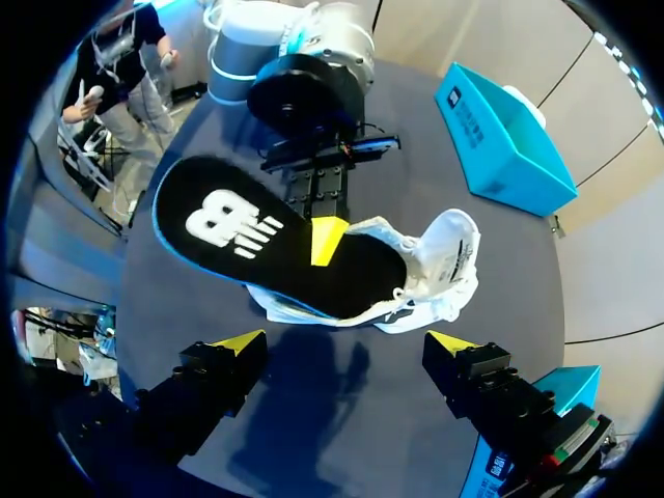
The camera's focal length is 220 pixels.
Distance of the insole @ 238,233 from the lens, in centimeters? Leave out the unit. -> 11.0
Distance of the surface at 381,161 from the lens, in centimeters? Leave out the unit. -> 35.9
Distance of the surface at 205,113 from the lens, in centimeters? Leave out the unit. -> 35.0
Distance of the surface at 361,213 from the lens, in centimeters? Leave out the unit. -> 32.1
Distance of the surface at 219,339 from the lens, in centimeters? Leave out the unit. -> 23.6
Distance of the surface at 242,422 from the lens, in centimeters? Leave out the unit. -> 20.5
